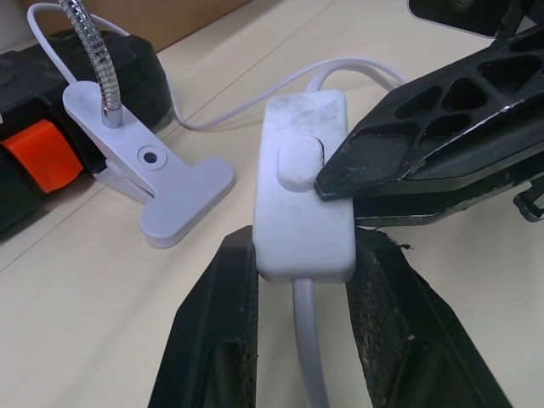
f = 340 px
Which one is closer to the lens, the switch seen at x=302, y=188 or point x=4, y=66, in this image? the switch seen at x=302, y=188
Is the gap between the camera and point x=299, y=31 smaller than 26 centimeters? no
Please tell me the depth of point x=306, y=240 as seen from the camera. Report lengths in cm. ~7.6 centimeters
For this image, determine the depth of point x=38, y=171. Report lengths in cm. ~21.7 centimeters
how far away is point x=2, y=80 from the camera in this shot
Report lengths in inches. ~8.8 inches
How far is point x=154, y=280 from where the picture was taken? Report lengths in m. ~0.189 meters
